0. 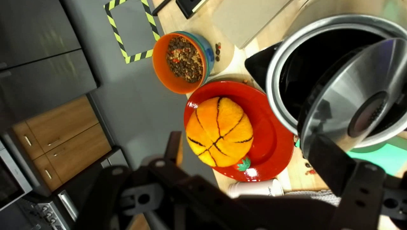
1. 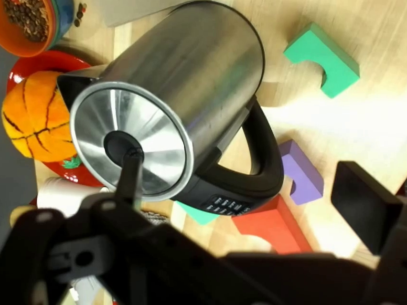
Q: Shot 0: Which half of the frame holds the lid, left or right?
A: right
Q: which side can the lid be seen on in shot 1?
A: left
